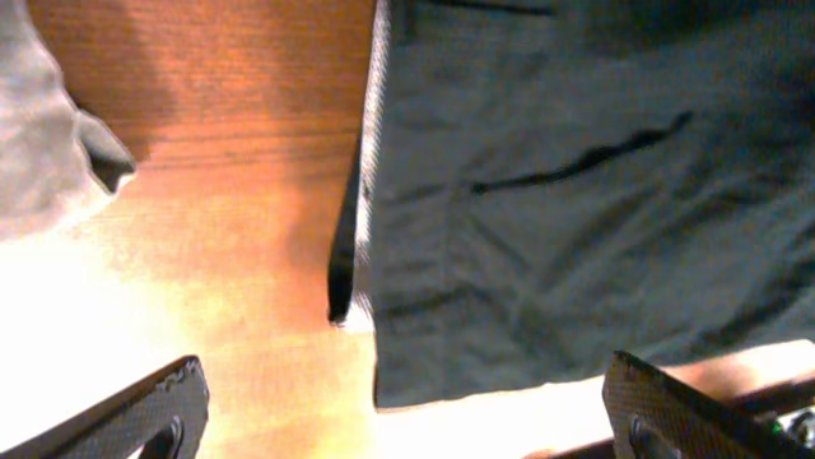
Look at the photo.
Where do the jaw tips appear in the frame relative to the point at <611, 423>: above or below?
above
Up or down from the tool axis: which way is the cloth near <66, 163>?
up
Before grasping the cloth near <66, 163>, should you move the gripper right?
no
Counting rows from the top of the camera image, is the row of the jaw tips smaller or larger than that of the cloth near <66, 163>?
larger
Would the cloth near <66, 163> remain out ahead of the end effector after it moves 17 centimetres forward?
no
